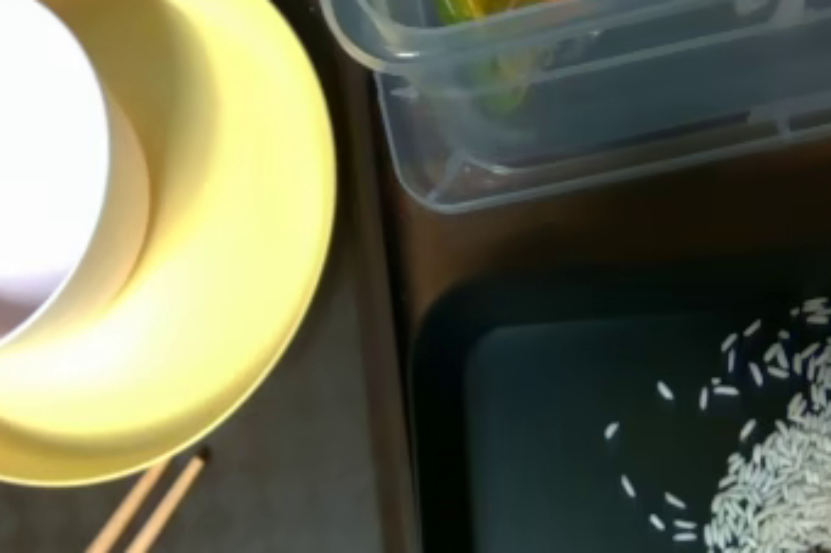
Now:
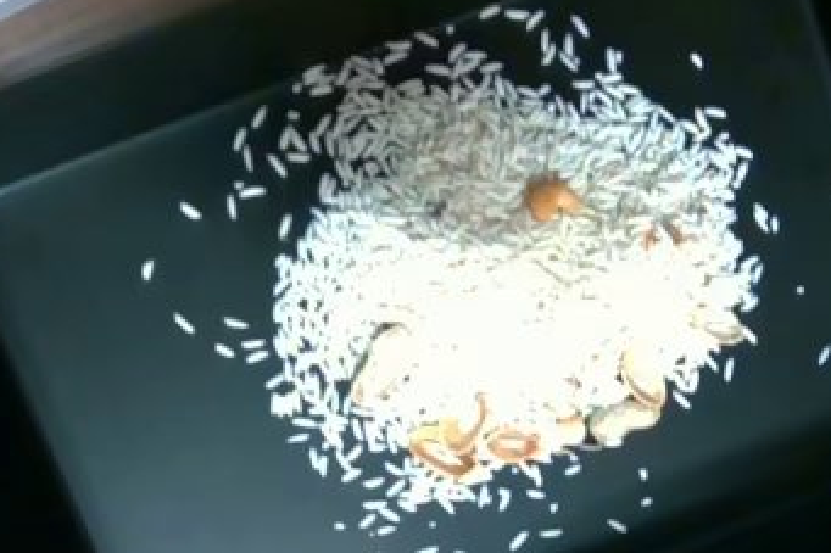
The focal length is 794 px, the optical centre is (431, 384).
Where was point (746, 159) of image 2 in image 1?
out of view
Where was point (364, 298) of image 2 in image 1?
[805, 517]
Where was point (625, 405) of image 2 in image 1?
out of view
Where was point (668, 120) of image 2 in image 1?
out of view
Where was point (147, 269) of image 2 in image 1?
[610, 429]
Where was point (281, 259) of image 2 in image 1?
[735, 457]
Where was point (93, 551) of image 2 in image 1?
out of view
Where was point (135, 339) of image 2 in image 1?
[578, 486]
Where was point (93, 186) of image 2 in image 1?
[588, 346]
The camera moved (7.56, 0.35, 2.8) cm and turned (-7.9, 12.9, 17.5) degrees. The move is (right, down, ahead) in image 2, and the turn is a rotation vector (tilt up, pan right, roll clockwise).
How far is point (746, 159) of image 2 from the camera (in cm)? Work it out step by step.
Same point in image 1: out of view, so can't triangulate
Estimated depth ≈ 22.8 cm
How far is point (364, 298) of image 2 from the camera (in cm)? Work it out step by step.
Same point in image 1: (805, 517)
Lens distortion: small
Corrected for the turn = (805, 517) rotated by (7.9, -12.9, -17.5) degrees = (610, 319)
Shift in x = 610 − 364 = 246 px
Pixels from centre = 610 − 431 = 179 px
Depth = (focal length × move right − pixels from centre × move ahead) ÷ shift = (794 × 7.56 − 179 × 2.8) ÷ 246 = (6002.64 − 501.2) ÷ 246 = 5501.44 ÷ 246 = 22.4 cm
